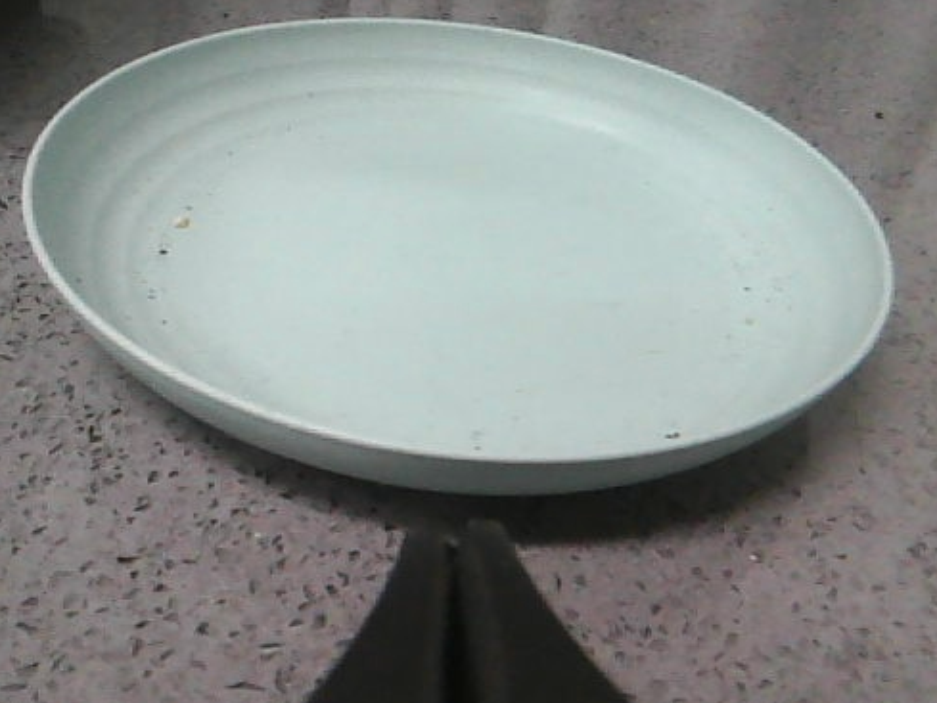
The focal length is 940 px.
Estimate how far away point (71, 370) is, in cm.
20.4
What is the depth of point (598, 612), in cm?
16.9
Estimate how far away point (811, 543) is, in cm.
18.7
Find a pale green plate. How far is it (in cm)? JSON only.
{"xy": [447, 257], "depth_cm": 24.9}
